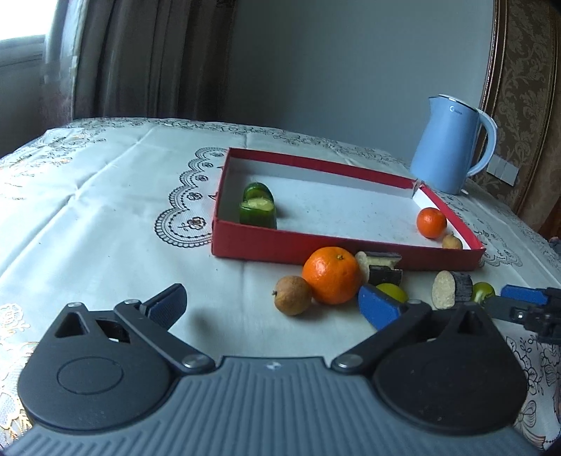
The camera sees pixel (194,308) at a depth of 157 millimeters.
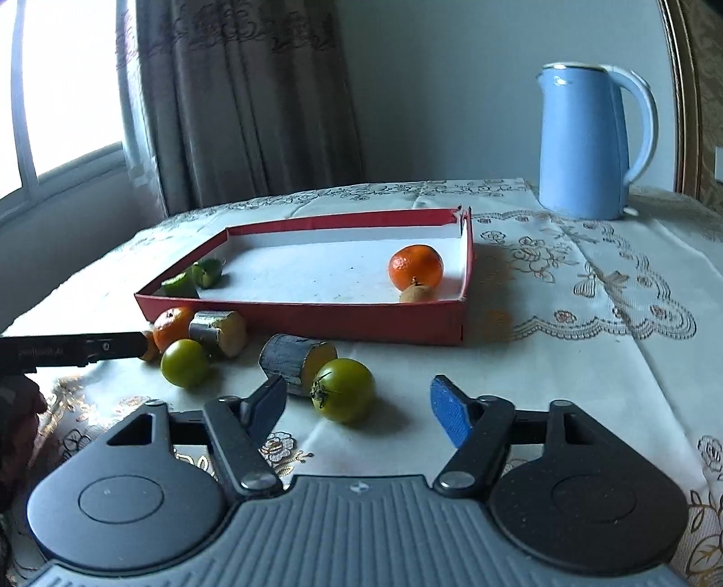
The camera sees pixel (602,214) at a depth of 375 millimeters.
